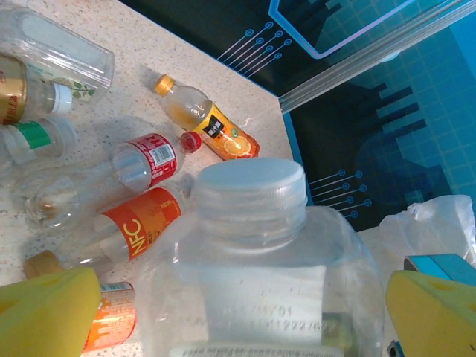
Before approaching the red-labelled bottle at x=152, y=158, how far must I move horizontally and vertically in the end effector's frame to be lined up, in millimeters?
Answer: left: 103 and down: 57
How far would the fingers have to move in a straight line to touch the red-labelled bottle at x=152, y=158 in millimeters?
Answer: 263
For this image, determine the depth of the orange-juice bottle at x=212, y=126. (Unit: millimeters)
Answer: 456
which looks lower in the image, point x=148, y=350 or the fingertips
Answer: point x=148, y=350
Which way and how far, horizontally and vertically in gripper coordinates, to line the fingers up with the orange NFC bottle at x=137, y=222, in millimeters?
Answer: left: 106 and down: 101
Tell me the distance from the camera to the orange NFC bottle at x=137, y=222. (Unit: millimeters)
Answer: 293
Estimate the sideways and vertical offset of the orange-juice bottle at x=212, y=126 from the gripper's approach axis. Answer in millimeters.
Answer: left: 49 and down: 63
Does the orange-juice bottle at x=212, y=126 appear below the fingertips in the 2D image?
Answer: no
